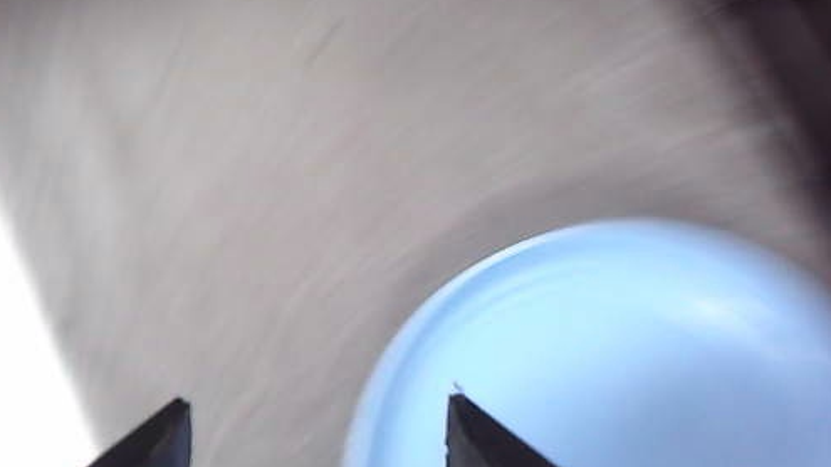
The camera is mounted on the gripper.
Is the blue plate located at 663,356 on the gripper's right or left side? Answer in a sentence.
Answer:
The blue plate located at 663,356 lies to the gripper's right.
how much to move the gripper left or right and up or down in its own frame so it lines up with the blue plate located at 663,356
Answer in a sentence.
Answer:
In the gripper's own frame, pointing the fingers straight at the blue plate located at 663,356 calls for a shift of 13.0 centimetres right and 7.3 centimetres down.
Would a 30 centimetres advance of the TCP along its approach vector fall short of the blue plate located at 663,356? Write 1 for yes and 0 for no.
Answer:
0
